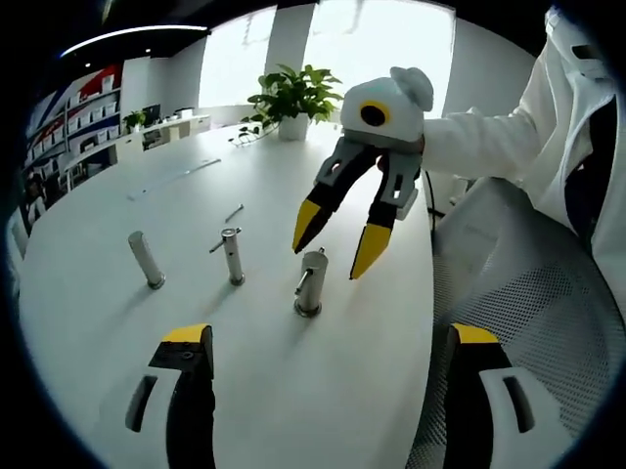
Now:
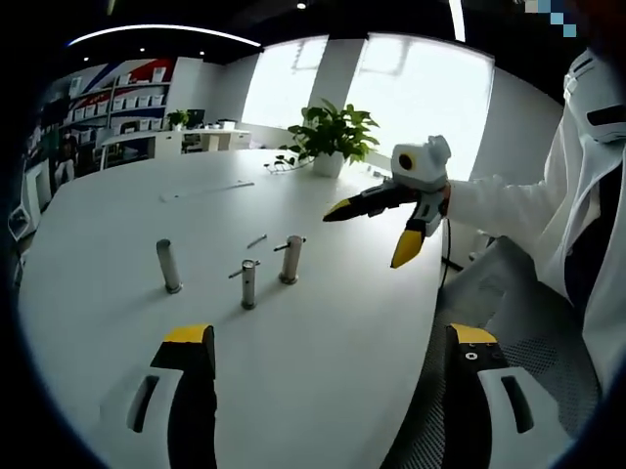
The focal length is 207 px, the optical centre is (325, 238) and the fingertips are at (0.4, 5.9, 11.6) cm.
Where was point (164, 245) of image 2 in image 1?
[138, 239]
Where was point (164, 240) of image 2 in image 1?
[136, 233]
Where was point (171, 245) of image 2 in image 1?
[143, 236]
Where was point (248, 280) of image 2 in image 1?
[232, 252]
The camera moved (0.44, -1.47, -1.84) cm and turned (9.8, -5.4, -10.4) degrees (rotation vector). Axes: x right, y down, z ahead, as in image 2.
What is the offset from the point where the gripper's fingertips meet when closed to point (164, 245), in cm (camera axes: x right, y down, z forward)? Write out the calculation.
Match in image 1: (138, 239)
Lens distortion: too large to triangulate
Depth by eye ~ 17.3 cm
Right of the camera ~ -17.3 cm
Down from the camera ~ 0.7 cm
From the fingertips = (right, down, depth) - fingertips = (-17.3, 0.7, 17.3) - (0.4, 5.9, 11.6) = (-17.7, -5.2, 5.7) cm
If I closed now, would that point be between the fingertips? no
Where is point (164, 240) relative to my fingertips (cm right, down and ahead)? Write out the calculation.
Match in image 1: (136, 233)
Lens distortion: too large to triangulate
Depth by eye ~ 17.9 cm
Right of the camera ~ -17.9 cm
Down from the camera ~ 0.2 cm
From the fingertips = (right, down, depth) - fingertips = (-17.9, 0.2, 17.9) - (0.4, 5.9, 11.6) = (-18.3, -5.7, 6.3) cm
If I closed now, would that point be between the fingertips? no
